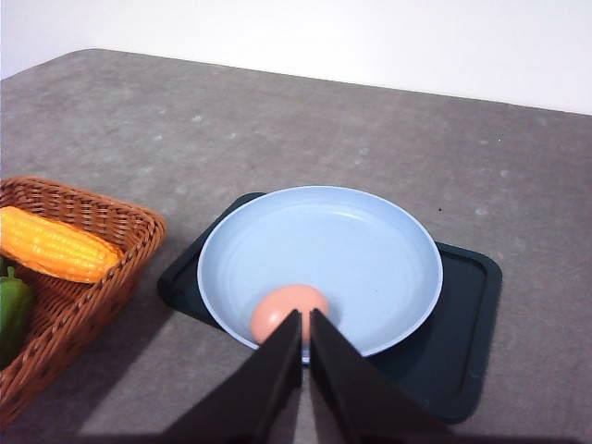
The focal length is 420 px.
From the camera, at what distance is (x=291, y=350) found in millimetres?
96

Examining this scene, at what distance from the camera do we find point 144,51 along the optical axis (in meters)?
0.837

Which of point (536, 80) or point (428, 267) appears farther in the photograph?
point (536, 80)

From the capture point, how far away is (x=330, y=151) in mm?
536

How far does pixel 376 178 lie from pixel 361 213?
9.2 cm

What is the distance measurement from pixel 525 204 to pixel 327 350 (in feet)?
1.365

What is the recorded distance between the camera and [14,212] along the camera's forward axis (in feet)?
1.188

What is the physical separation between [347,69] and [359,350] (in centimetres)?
52.3

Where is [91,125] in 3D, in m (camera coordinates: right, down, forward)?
(-0.309, -0.139, 0.610)

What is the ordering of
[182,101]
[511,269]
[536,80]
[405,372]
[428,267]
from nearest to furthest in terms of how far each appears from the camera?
[405,372]
[428,267]
[511,269]
[536,80]
[182,101]

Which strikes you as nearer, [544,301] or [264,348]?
[264,348]

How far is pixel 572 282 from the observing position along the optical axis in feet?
1.179

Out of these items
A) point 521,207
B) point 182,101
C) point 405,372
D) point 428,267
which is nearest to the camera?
point 405,372

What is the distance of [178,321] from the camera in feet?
1.116

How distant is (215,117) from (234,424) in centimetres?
59.4

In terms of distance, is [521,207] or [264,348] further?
[521,207]

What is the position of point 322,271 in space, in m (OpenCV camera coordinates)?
(0.016, 0.044, 0.366)

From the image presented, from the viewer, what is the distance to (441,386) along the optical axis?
0.287m

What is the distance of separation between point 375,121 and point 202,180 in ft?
0.851

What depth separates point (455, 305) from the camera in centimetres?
33.9

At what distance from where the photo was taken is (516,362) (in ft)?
0.999

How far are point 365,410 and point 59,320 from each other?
25.7 centimetres

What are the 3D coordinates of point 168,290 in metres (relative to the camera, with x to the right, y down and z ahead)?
(-0.115, 0.060, 0.358)
